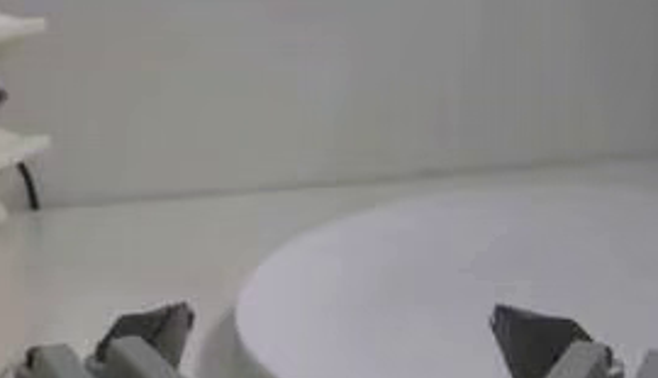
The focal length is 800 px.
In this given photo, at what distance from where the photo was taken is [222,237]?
2.117 feet

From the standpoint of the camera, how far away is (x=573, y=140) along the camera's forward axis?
29.25 inches

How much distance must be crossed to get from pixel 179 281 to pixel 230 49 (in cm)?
24.9

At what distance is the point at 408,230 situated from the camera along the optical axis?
0.55 metres

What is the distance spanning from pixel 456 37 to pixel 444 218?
21.9 cm

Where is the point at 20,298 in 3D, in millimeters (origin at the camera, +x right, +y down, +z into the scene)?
(-178, 63, 459)

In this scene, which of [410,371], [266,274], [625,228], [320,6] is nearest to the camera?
[410,371]

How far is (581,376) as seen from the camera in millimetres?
170

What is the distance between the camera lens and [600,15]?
70.6 centimetres

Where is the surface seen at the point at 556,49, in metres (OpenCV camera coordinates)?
(0.204, -0.125, 0.716)

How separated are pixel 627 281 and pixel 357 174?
0.32 m

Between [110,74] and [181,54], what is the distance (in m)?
0.07

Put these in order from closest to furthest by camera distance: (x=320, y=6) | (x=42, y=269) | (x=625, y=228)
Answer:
(x=625, y=228)
(x=42, y=269)
(x=320, y=6)

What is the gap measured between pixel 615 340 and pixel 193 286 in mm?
273

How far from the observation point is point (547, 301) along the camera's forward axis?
467mm

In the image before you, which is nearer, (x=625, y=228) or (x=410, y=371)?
(x=410, y=371)

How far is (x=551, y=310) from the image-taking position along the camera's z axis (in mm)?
457

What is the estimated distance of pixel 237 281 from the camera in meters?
0.55

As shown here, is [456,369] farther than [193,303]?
No

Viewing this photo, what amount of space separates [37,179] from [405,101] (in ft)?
1.18

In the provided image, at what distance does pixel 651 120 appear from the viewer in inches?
28.99

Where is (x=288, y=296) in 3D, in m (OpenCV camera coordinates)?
(-0.023, 0.060, 0.460)

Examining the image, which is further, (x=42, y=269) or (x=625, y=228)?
(x=42, y=269)
